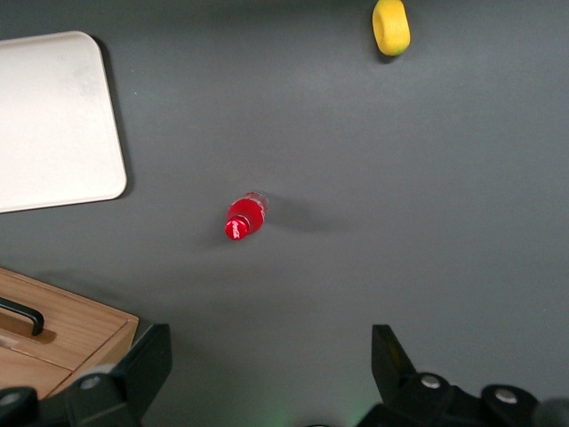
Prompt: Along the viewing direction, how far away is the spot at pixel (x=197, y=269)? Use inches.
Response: around 24.0 inches

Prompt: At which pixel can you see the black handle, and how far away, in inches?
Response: (x=24, y=310), 19.8 inches

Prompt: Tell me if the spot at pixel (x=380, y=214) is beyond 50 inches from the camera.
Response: nope

